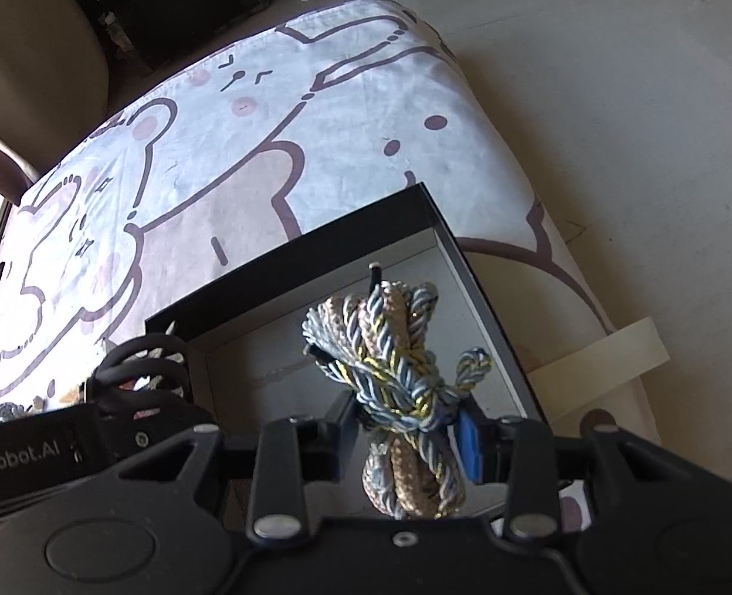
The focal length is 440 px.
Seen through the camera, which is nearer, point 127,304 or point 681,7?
point 127,304

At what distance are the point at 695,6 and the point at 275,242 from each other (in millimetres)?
975

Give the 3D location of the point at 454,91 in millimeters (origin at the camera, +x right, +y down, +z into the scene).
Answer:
(80, -193, 372)

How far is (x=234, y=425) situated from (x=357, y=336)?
19.1 centimetres

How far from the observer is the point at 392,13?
0.461 metres

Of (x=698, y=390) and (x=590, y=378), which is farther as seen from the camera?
(x=698, y=390)

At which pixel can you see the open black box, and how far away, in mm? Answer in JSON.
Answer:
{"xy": [306, 268], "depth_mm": 273}

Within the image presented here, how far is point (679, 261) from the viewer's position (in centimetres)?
40.0

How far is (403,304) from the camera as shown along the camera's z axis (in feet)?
0.449

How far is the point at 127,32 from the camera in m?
0.866

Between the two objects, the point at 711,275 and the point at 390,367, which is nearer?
the point at 390,367

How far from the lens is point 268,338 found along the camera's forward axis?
0.305 meters

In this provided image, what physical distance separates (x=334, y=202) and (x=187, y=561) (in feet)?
1.033

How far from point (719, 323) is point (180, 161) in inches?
24.35

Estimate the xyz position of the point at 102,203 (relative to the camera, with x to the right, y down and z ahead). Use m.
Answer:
(-0.333, -0.115, 0.468)

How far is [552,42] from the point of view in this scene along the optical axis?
1.986 ft

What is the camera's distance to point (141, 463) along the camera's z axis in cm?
7.5

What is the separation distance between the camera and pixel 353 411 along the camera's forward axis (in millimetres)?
126
